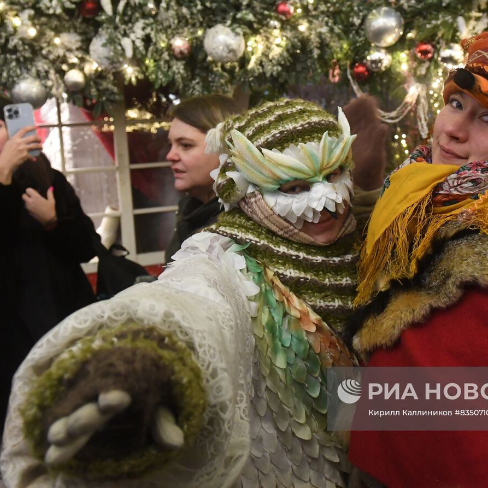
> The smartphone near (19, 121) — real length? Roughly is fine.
0.2 m
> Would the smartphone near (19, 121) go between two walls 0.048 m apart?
No
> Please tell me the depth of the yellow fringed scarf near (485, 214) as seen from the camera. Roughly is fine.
1.1 m
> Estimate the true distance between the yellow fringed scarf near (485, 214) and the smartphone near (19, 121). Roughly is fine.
1.6 m
